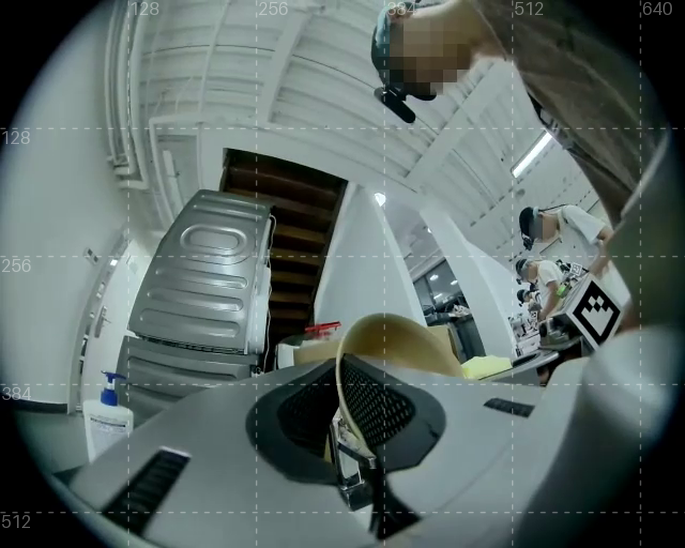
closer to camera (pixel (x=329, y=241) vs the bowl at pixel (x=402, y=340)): the bowl at pixel (x=402, y=340)
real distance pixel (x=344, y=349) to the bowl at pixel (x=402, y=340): 0.07 m
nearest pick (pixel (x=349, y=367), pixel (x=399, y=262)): pixel (x=349, y=367)
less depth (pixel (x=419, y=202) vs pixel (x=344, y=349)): pixel (x=344, y=349)
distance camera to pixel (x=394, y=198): 1.67 m
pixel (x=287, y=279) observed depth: 1.82 m
